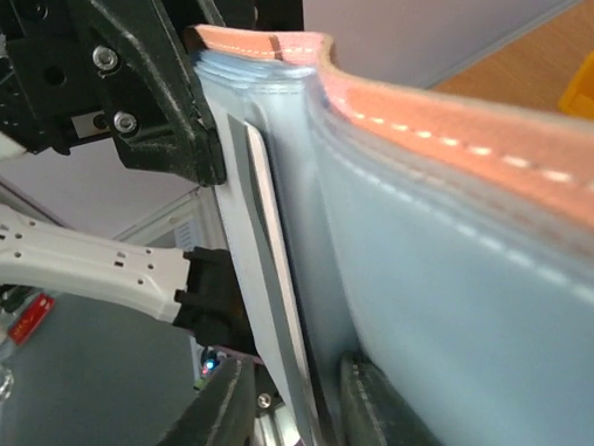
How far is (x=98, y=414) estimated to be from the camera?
609 mm

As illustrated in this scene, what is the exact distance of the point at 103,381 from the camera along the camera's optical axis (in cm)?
63.8

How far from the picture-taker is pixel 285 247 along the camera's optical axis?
84 millimetres

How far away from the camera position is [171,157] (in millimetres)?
135

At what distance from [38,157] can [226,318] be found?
0.422 metres

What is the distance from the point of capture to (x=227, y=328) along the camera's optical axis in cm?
46.6

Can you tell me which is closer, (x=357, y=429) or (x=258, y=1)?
(x=357, y=429)

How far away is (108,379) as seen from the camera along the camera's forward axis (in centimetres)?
63.7

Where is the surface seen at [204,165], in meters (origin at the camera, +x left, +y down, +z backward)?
(0.020, -0.013, -0.100)

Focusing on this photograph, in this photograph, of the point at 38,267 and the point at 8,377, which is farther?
the point at 8,377

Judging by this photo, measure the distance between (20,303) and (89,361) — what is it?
25.6 centimetres

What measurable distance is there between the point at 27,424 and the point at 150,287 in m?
0.395

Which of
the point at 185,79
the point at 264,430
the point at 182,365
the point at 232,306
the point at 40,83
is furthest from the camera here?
the point at 182,365

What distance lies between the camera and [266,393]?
20.18 inches

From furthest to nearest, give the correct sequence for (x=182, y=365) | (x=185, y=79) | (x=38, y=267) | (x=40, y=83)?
(x=182, y=365) > (x=38, y=267) > (x=40, y=83) > (x=185, y=79)

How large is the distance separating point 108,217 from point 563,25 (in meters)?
0.765

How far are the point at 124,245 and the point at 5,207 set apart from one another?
11.1 cm

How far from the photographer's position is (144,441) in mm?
556

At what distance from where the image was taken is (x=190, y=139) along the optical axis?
9.7 cm

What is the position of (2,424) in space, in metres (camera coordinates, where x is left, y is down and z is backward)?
(0.435, 0.297, -0.673)

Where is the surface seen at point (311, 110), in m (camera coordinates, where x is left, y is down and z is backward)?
(-0.002, -0.016, -0.066)

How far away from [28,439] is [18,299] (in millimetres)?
294

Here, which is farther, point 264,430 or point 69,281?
point 264,430
